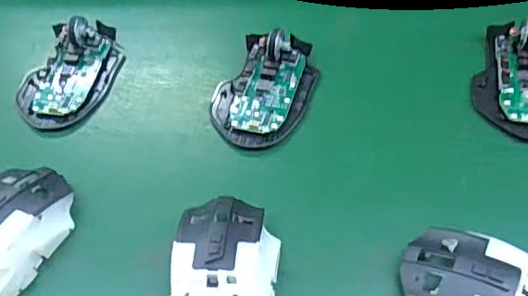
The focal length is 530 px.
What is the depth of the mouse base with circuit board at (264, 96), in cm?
42.9
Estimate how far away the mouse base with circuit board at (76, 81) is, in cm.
45.8
